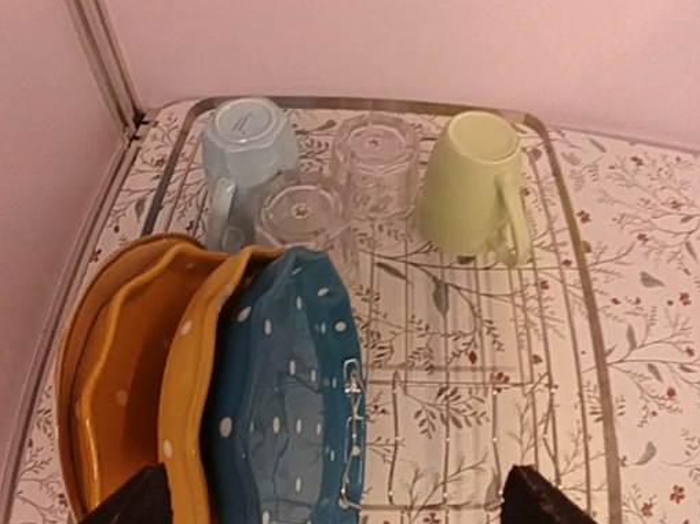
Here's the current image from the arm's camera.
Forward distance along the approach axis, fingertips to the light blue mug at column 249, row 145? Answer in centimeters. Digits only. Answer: 26
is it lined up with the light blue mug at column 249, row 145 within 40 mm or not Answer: no
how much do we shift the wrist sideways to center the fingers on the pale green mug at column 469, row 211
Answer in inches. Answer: right 4
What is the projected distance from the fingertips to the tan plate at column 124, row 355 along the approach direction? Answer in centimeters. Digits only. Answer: 9
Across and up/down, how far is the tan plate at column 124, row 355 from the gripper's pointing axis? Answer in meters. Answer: left 0.10 and down 0.04
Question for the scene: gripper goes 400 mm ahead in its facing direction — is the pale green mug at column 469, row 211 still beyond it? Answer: no
